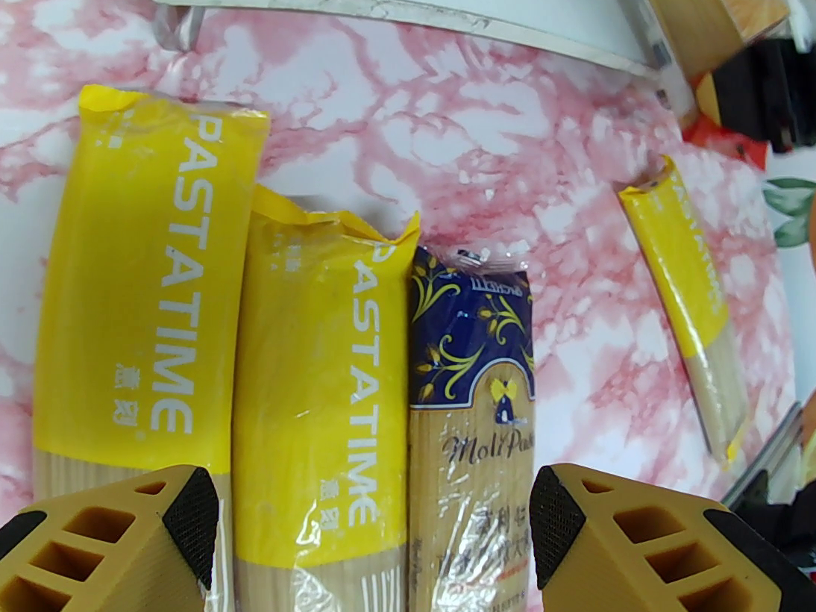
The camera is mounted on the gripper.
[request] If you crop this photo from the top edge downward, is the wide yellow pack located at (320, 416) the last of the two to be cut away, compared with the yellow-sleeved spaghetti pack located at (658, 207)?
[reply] Yes.
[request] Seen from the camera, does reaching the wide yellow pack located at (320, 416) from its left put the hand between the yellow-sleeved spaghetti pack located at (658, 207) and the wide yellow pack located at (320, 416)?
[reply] No.
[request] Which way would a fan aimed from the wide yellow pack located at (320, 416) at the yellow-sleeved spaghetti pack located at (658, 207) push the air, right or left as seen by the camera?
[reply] Right.
